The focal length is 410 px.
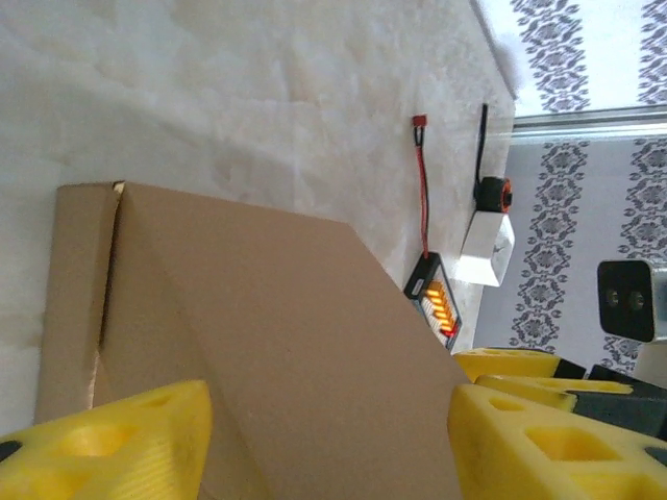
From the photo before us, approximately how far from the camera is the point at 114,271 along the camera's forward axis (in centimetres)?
14.8

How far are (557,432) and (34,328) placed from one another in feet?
0.633

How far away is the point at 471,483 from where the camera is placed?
0.264 ft

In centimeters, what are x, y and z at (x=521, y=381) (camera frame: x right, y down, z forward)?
(8.4, 5.5, 17.4)

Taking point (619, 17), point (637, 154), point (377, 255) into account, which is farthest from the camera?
point (637, 154)

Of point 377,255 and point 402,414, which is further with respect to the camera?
point 377,255

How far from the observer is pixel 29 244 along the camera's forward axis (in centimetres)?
16.7

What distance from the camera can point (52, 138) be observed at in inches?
6.67

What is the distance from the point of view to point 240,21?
0.774ft

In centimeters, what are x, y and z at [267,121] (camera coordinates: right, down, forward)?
(-3.8, -8.4, 26.1)

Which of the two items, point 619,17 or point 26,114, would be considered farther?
point 619,17

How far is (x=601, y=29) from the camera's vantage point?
0.516 m

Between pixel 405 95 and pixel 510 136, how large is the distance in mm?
374

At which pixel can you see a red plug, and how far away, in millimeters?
(419,121), 406 millimeters

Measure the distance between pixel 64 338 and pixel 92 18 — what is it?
0.136 metres

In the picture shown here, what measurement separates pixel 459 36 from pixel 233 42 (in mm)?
345

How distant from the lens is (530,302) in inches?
27.10

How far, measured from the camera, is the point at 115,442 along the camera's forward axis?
0.072m
